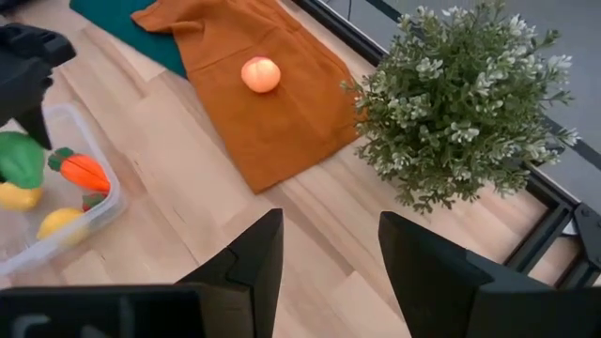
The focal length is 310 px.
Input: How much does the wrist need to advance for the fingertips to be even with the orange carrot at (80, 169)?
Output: 10.4 inches along the approach axis.
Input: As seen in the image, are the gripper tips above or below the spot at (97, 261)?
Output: In the image, the gripper tips are above the spot at (97, 261).
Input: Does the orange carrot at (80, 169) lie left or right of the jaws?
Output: Looks like left.
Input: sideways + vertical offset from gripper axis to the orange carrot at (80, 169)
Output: Go 11.4 inches to the left and 3.0 inches down.
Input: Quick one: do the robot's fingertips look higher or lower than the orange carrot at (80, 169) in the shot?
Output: The robot's fingertips are lower in the shot.
